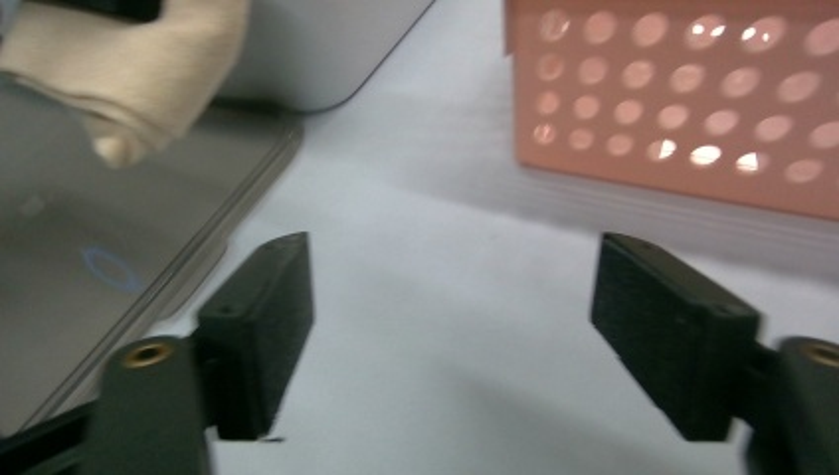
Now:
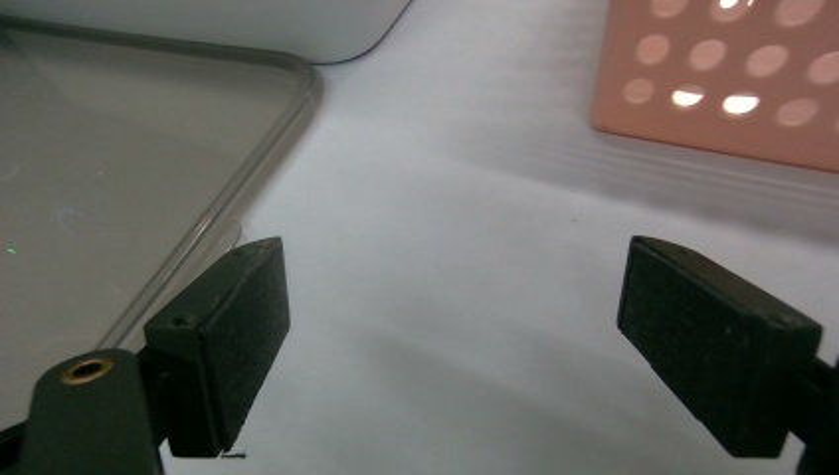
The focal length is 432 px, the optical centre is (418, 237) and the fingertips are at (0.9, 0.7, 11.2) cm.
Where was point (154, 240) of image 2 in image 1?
[155, 254]
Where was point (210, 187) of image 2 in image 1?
[204, 212]
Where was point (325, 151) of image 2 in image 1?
[300, 184]
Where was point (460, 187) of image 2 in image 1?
[408, 211]
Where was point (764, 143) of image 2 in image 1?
[664, 176]
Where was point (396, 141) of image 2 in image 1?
[360, 176]
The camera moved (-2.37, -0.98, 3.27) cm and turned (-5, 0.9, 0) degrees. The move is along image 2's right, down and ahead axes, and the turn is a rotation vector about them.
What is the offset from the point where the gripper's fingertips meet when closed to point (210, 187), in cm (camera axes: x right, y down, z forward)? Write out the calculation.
Match in image 1: (204, 212)
Lens distortion: small
Without the rotation = (204, 212) rotated by (5, -0.9, 0) degrees = (194, 174)
Disparity in x = 194 − 210 = -16 px
Pixels from centre = 194 − 418 = -224 px
Depth = (focal length × move right − pixels from centre × move ahead) ÷ disparity = (432 × (-2.37) − (-224) × 3.27) ÷ (-16) = (-1023.84 − (-732.48)) ÷ (-16) = -291.36 ÷ (-16) = 18.2 cm
Right of the camera = (x − centre x) × depth ÷ focal length = (210 − 418) × 18.2 ÷ 432 = -8.8 cm
Down from the camera = (y − centre y) × depth ÷ focal length = (187 − 237) × 18.2 ÷ 432 = -2.1 cm
Offset = (right, down, depth) − fingertips = (-8.8, -2.1, 18.2) − (0.9, 0.7, 11.2) = (-9.7, -2.8, 7.0) cm
Would closing now pinch that exact spot? no
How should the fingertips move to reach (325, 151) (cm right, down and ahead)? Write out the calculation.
Match in image 1: (300, 184)
Lens distortion: small
Without the rotation = (300, 184) rotated by (5, -0.9, 0) degrees = (291, 145)
Disparity in x = 291 − 325 = -34 px
Pixels from centre = 291 − 418 = -127 px
Depth = (focal length × move right − pixels from centre × move ahead) ÷ disparity = (432 × (-2.37) − (-127) × 3.27) ÷ (-34) = (-1023.84 − (-415.29)) ÷ (-34) = -608.55 ÷ (-34) = 17.9 cm
Right of the camera = (x − centre x) × depth ÷ focal length = (325 − 418) × 17.9 ÷ 432 = -3.9 cm
Down from the camera = (y − centre y) × depth ÷ focal length = (151 − 237) × 17.9 ÷ 432 = -3.6 cm
Offset = (right, down, depth) − fingertips = (-3.9, -3.6, 17.9) − (0.9, 0.7, 11.2) = (-4.8, -4.3, 6.7) cm
Would closing now pinch that exact spot? no
